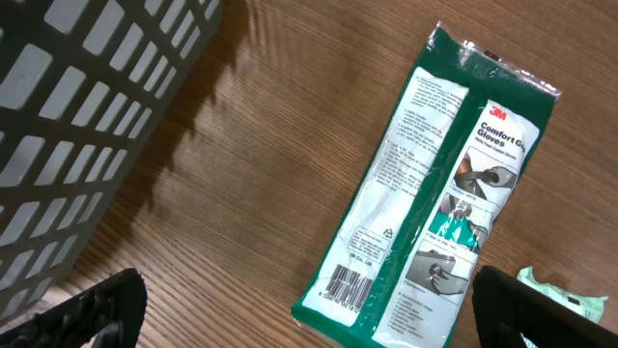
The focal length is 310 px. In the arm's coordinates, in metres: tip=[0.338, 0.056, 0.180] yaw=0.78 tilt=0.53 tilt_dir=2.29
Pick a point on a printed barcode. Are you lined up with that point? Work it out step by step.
Printed barcode: at (349, 286)
Going straight down, the gripper lands at: (302, 227)
Gap right in the picture ≈ 0.041 m
Gap up in the picture ≈ -0.049 m
Picture right, in the arm's axes = (cos(yaw), sin(yaw)) = (cos(0.78), sin(0.78)) = (0.711, 0.703)
Picture up, in the arm's axes = (-sin(yaw), cos(yaw)) = (-0.703, 0.711)
Move = gap right × picture right + gap up × picture up = 0.041 × (0.711, 0.703) + (-0.049) × (-0.703, 0.711) = (0.064, -0.006) m
New position = tip + move = (0.338, 0.056) + (0.064, -0.006) = (0.402, 0.050) m
Length of the move = √(0.064² + (-0.006)²) = 0.064 m
Lined up (within 0.02 m)? 0.064 ≥ 0.02, so no
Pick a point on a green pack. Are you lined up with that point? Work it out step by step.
Green pack: at (380, 300)
Going straight down, the gripper lands at: (302, 227)
Gap right in the picture ≈ 0.069 m
Gap up in the picture ≈ -0.061 m
Picture right, in the arm's axes = (cos(yaw), sin(yaw)) = (cos(0.78), sin(0.78)) = (0.711, 0.703)
Picture up, in the arm's axes = (-sin(yaw), cos(yaw)) = (-0.703, 0.711)
Move = gap right × picture right + gap up × picture up = 0.069 × (0.711, 0.703) + (-0.061) × (-0.703, 0.711) = (0.092, 0.005) m
New position = tip + move = (0.338, 0.056) + (0.092, 0.005) = (0.430, 0.061) m
Length of the move = √(0.092² + 0.005²) = 0.092 m
Lined up (within 0.02 m)? 0.092 ≥ 0.02, so no
